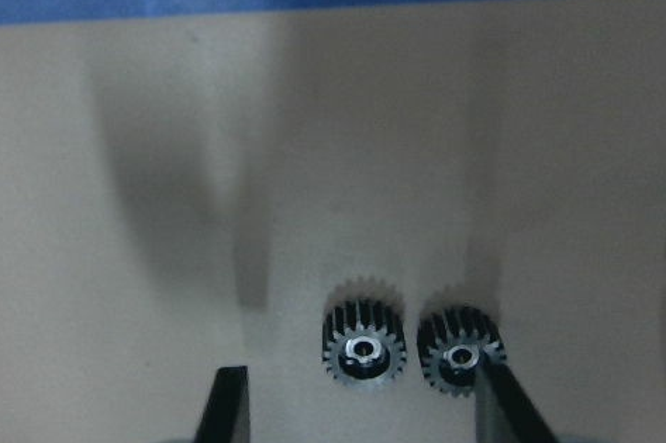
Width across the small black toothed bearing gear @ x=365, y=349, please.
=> 21 mm
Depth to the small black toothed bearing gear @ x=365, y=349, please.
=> 172 mm
